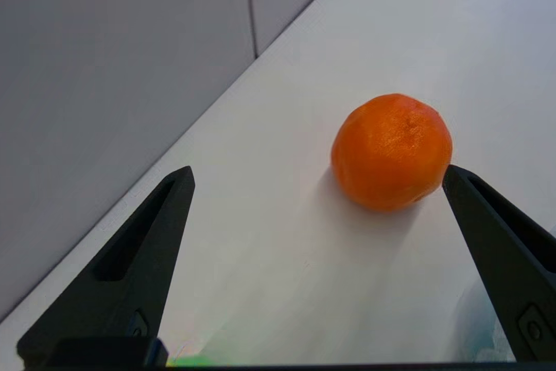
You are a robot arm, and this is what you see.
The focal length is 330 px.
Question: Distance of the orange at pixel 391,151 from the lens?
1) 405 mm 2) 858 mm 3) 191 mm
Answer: 3

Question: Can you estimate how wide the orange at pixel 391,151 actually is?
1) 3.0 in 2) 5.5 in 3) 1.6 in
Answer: 1

